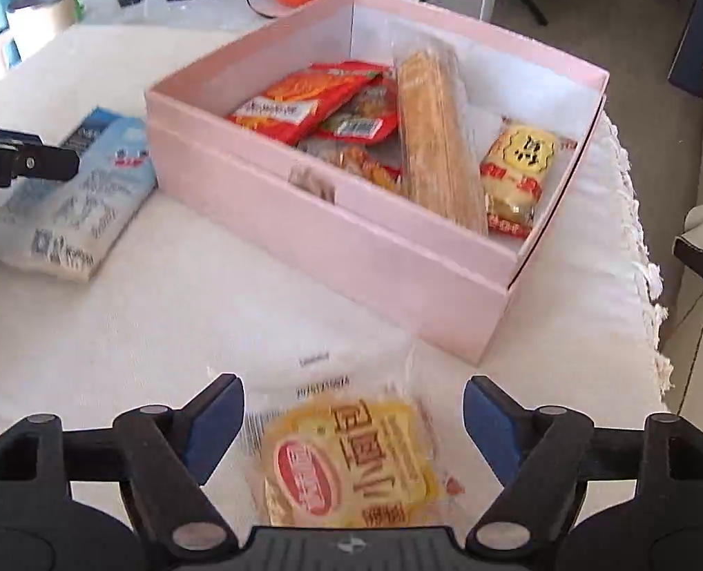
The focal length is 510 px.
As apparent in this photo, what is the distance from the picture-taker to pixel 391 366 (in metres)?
0.219

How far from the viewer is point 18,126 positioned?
0.322 metres

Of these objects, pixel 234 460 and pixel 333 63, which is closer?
pixel 234 460

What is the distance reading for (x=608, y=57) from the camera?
167.4cm

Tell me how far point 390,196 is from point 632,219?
0.635ft

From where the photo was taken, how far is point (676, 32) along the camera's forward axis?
6.604 feet

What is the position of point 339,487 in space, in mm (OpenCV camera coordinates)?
(-4, 63, 153)

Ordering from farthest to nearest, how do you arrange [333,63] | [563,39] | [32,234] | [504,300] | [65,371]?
[563,39], [333,63], [32,234], [65,371], [504,300]

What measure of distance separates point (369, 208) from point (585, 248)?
14.6cm

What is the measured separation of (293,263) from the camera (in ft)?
0.813

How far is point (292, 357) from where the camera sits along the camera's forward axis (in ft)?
0.719

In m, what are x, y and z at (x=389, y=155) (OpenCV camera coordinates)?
(0.021, -0.072, 0.279)

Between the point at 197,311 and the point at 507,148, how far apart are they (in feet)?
0.641

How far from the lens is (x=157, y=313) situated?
0.229 m

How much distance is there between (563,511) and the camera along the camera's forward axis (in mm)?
63

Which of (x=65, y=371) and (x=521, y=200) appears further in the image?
(x=521, y=200)

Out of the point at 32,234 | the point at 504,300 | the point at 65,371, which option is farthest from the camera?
the point at 32,234

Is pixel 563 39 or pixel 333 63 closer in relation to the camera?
pixel 333 63

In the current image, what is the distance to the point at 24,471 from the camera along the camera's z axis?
0.237ft

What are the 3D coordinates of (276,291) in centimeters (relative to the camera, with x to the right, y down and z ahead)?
(-3.5, 0.3, 24.1)

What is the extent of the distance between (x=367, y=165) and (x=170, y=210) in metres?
0.111

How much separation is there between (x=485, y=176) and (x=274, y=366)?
15.2 cm

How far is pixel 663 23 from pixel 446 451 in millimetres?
2842
